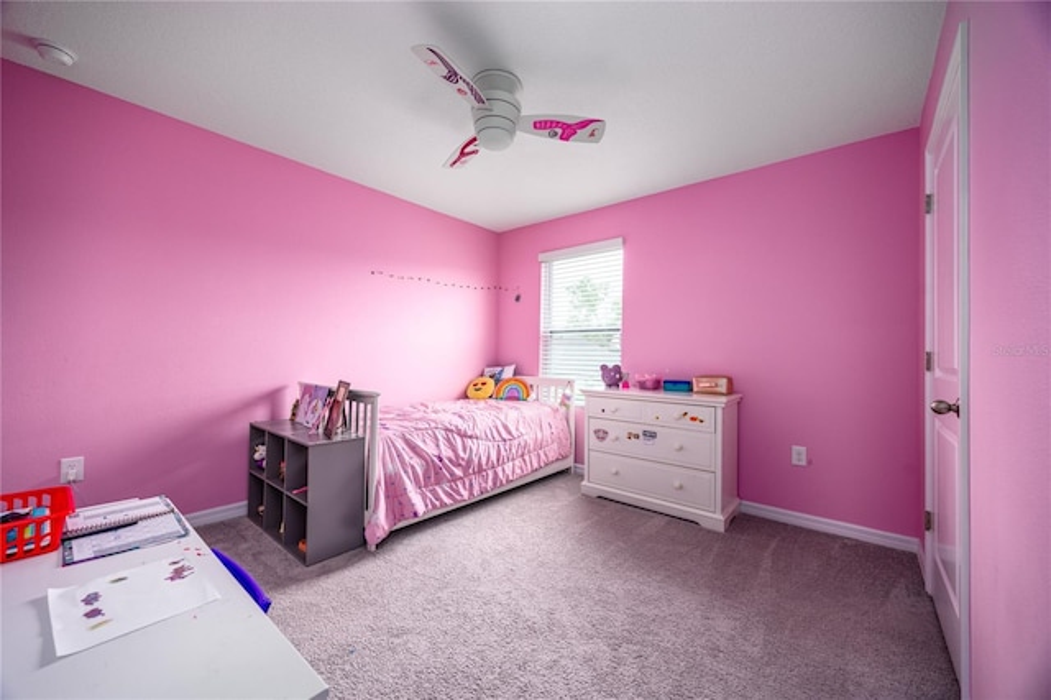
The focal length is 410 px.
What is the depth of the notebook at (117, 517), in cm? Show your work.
Opposite edges: (64, 526), (170, 501)
Actual size ≈ 30.6 cm
Size in pixels = √((170 - 64)² + (526 - 501)²) = 109 px
Distance from the camera = focal length · actual size / size in pixels = 410 · 30.6 / 109 = 115.1 cm
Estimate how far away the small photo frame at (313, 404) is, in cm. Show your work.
Opposite edges: (317, 384), (309, 429)
Actual size ≈ 28.6 cm
Size in pixels = √((317 - 309)² + (429 - 384)²) = 46 px
Distance from the camera = focal length · actual size / size in pixels = 410 · 28.6 / 46 = 254.9 cm
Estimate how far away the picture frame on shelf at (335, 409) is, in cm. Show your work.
Opposite edges: (344, 380), (330, 439)
Actual size ≈ 33.4 cm
Size in pixels = √((344 - 330)² + (439 - 380)²) = 61 px
Distance from the camera = focal length · actual size / size in pixels = 410 · 33.4 / 61 = 224.5 cm
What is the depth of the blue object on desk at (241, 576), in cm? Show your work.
Opposite edges: (215, 548), (269, 611)
Actual size ≈ 19.9 cm
Size in pixels = √((269 - 215)² + (611 - 548)²) = 83 px
Distance from the camera = focal length · actual size / size in pixels = 410 · 19.9 / 83 = 98.3 cm
